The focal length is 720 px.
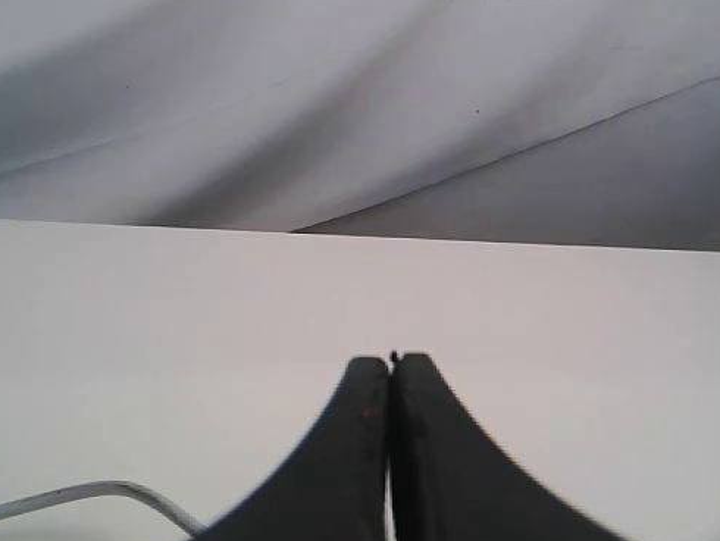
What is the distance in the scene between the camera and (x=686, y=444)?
445 millimetres

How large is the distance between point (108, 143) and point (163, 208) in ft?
0.33

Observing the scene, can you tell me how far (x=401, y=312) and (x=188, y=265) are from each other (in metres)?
0.19

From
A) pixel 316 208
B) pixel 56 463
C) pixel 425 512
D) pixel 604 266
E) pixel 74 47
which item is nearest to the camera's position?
pixel 425 512

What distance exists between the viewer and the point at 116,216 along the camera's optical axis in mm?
922

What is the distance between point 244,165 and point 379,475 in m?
0.85

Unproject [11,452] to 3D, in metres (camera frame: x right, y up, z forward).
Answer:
(-0.195, -0.101, 0.419)

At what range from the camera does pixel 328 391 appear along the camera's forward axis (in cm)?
47.8

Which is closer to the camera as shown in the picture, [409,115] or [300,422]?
[300,422]

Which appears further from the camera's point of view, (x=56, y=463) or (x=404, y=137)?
(x=404, y=137)

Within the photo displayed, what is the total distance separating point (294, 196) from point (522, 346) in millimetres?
466

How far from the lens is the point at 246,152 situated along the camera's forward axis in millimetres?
894

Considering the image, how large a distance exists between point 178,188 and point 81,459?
1.774ft

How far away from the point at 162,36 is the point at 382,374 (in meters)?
0.81

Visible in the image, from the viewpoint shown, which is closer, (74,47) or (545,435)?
(545,435)

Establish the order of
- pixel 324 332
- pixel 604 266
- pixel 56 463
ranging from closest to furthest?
pixel 56 463 < pixel 324 332 < pixel 604 266

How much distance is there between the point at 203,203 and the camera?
0.92 m

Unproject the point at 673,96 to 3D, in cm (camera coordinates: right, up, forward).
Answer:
(39.6, 22.0, 90.0)

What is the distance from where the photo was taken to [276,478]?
0.262ft

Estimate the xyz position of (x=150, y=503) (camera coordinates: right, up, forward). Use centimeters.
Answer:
(-10.0, -11.1, 35.7)

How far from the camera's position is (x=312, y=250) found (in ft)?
2.17

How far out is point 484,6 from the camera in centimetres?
84.2

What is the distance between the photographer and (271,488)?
7.7 cm
